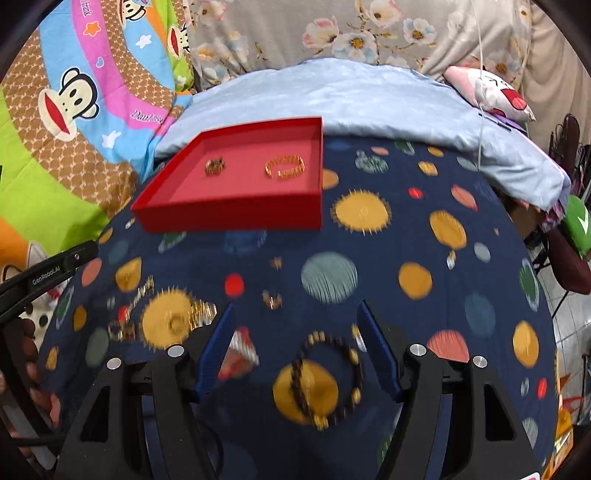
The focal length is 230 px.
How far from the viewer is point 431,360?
6.6 centimetres

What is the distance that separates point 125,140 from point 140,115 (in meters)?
0.136

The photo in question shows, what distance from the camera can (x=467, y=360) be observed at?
135mm

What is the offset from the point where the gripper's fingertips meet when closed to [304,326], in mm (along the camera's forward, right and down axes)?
(49, 5, 27)

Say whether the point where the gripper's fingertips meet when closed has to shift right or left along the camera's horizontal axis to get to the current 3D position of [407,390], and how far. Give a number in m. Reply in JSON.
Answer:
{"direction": "right", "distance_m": 0.036}

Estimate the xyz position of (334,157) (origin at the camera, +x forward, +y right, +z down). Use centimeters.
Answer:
(34.9, 6.0, -14.8)

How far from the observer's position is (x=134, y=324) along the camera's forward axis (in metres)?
0.188

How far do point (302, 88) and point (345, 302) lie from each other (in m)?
0.701

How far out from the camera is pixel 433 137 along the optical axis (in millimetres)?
357

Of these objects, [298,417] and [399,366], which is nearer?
[399,366]

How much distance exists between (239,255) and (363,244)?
0.127 metres

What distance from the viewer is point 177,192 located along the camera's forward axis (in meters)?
0.334

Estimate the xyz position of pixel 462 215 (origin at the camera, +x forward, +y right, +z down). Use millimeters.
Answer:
(242, 217, -44)

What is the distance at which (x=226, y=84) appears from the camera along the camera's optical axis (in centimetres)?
78.4

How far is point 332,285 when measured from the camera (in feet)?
0.655

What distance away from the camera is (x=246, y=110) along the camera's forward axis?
1.587ft

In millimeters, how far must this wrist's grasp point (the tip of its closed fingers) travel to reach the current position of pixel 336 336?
60

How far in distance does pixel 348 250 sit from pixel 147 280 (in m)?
0.227

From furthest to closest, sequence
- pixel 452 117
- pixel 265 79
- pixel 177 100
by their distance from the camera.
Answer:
pixel 265 79 > pixel 177 100 > pixel 452 117

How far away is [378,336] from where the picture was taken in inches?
3.33

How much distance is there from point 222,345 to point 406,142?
457mm

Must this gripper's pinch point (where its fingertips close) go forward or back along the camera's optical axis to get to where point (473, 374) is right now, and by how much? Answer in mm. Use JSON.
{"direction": "back", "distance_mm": 76}

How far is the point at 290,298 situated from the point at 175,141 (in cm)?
45.0

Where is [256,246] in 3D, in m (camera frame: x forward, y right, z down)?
(0.236, -0.042, -0.002)

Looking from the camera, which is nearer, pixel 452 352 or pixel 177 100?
pixel 452 352

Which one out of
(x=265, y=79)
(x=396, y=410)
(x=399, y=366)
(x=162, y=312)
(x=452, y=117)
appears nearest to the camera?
(x=399, y=366)
